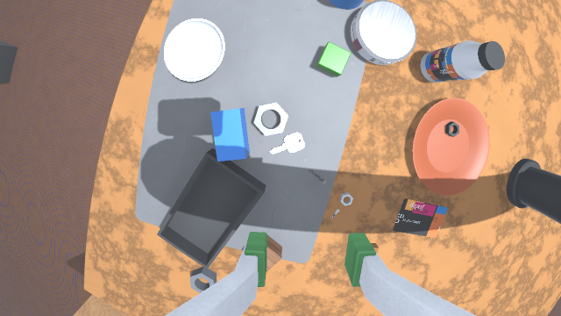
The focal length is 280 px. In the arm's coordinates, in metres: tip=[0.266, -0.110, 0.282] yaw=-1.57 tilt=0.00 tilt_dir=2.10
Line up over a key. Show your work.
Key: pixel (290, 144)
Where the gripper would land: (290, 142)
Error right in the image ~ 0.000 m
Error up in the image ~ -0.003 m
Image right, in the arm's axes = (cos(yaw), sin(yaw)) = (cos(-1.57), sin(-1.57)) = (0.001, -1.000)
Image up, in the arm's axes = (-sin(yaw), cos(yaw)) = (1.000, 0.001)
Move = error right * image right + error up * image up = 0.000 * (0.001, -1.000) + (-0.003) * (1.000, 0.001) = (-0.003, 0.000) m
Target = tip + move = (0.266, -0.110) + (-0.003, 0.000) = (0.263, -0.110) m
Length of the move = sqrt((-0.003)**2 + 0.000**2) = 0.003 m
Already lined up (within 0.02 m)? 0.003 < 0.02, so yes
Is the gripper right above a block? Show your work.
Block: pixel (230, 134)
Where the gripper would land: (290, 142)
Error right in the image ~ -0.072 m
Error up in the image ~ 0.013 m
Image right, in the arm's axes = (cos(yaw), sin(yaw)) = (cos(-1.57), sin(-1.57)) = (0.001, -1.000)
Image up, in the arm's axes = (-sin(yaw), cos(yaw)) = (1.000, 0.001)
Move = error right * image right + error up * image up = -0.072 * (0.001, -1.000) + 0.013 * (1.000, 0.001) = (0.013, 0.072) m
Target = tip + move = (0.266, -0.110) + (0.013, 0.072) = (0.279, -0.038) m
Length of the move = sqrt(0.013**2 + 0.072**2) = 0.073 m
Lined up (within 0.02 m)? 0.073 >= 0.02, so no
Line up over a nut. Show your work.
Nut: pixel (262, 126)
Where the gripper would land: (290, 142)
Error right in the image ~ -0.036 m
Error up in the image ~ 0.021 m
Image right, in the arm's axes = (cos(yaw), sin(yaw)) = (cos(-1.57), sin(-1.57)) = (0.001, -1.000)
Image up, in the arm's axes = (-sin(yaw), cos(yaw)) = (1.000, 0.001)
Move = error right * image right + error up * image up = -0.036 * (0.001, -1.000) + 0.021 * (1.000, 0.001) = (0.021, 0.036) m
Target = tip + move = (0.266, -0.110) + (0.021, 0.036) = (0.287, -0.074) m
Length of the move = sqrt(0.021**2 + 0.036**2) = 0.042 m
Already lined up (within 0.02 m)? 0.042 >= 0.02, so no
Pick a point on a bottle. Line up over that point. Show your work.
Bottle: pixel (462, 61)
Where the gripper would land: (290, 142)
Error right in the image ~ 0.185 m
Error up in the image ~ 0.111 m
Image right, in the arm's axes = (cos(yaw), sin(yaw)) = (cos(-1.57), sin(-1.57)) = (0.001, -1.000)
Image up, in the arm's axes = (-sin(yaw), cos(yaw)) = (1.000, 0.001)
Move = error right * image right + error up * image up = 0.185 * (0.001, -1.000) + 0.111 * (1.000, 0.001) = (0.111, -0.185) m
Target = tip + move = (0.266, -0.110) + (0.111, -0.185) = (0.377, -0.295) m
Length of the move = sqrt(0.111**2 + (-0.185)**2) = 0.216 m
Already lined up (within 0.02 m)? 0.216 >= 0.02, so no
